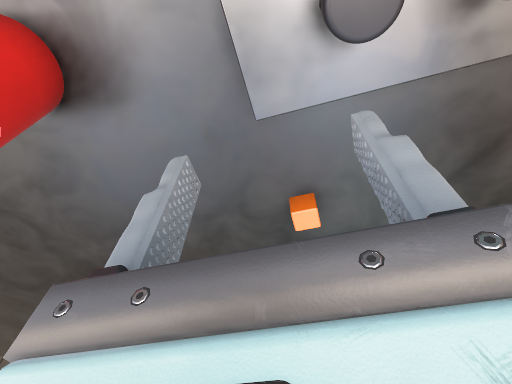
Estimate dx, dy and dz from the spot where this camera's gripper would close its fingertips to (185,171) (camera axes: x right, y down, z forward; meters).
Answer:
(-0.041, 0.010, -0.007)

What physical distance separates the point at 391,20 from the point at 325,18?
3.6 cm

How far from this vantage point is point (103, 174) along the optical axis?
318 mm

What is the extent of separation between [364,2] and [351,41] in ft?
0.064

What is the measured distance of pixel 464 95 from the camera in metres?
0.260

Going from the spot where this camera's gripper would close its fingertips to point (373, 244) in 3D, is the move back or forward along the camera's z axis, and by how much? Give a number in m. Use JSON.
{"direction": "back", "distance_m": 0.091}

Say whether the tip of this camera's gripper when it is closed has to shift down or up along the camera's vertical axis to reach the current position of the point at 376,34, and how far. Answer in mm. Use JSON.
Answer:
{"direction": "up", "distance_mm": 69}

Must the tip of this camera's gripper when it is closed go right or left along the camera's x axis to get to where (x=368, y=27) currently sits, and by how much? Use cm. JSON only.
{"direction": "right", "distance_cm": 5.6}

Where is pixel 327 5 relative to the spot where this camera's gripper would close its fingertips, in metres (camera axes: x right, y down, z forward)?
(0.032, -0.081, 0.010)

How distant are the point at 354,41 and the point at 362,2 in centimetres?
1.9

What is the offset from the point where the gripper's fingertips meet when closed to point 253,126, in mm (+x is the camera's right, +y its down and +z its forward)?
(-9, -42, 130)

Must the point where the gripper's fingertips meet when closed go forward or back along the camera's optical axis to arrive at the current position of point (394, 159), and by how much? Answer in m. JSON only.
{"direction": "back", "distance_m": 0.051}

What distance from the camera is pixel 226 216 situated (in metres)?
0.350

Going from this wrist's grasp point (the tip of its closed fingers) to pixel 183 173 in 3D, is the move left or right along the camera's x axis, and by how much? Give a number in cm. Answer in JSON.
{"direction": "left", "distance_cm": 4.2}

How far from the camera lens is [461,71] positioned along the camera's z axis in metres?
0.248

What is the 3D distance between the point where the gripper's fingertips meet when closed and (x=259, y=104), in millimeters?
90

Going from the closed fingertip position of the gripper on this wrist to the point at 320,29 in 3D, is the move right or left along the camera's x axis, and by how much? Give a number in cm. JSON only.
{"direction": "right", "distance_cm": 3.6}

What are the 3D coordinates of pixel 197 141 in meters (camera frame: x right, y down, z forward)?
(-0.058, -0.050, 0.292)

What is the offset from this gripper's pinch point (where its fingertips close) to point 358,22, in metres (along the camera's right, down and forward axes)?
(0.050, -0.074, 0.014)

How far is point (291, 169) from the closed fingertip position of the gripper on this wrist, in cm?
16.1
